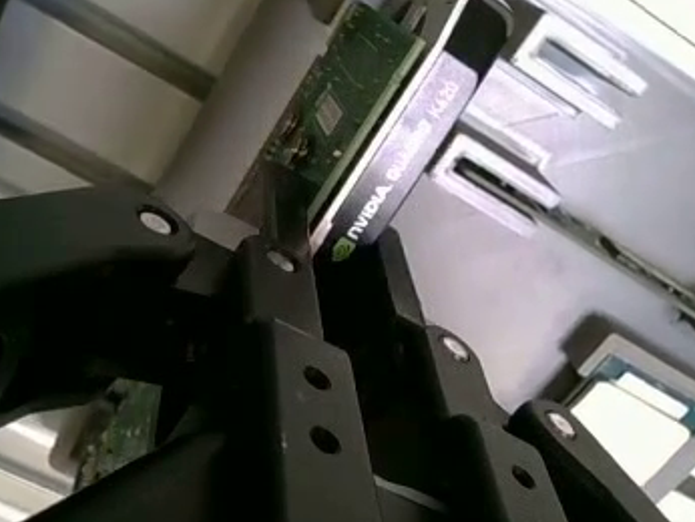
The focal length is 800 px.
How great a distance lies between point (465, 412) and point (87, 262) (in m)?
0.053

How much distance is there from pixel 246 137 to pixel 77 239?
13.6 cm

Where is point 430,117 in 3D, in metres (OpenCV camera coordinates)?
(0.014, -0.025, 0.138)

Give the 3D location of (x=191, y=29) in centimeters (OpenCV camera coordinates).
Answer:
(-4.4, -6.5, 21.9)

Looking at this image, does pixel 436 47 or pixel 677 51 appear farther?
pixel 677 51

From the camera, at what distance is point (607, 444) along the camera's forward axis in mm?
268

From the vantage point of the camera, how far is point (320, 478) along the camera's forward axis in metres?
0.075

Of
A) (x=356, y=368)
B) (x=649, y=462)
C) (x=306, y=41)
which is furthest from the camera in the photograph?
(x=649, y=462)

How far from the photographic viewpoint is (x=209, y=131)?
0.745 ft

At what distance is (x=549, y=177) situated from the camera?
24.1 centimetres

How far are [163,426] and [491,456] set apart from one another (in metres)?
0.044

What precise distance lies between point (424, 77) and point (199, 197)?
0.117m

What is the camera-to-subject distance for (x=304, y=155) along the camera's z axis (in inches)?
6.04

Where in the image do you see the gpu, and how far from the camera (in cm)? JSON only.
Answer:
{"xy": [362, 121], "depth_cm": 13.9}

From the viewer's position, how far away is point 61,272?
0.296 feet

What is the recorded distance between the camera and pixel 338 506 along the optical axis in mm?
73

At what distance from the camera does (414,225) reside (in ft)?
0.800

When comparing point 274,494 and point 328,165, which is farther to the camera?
point 328,165
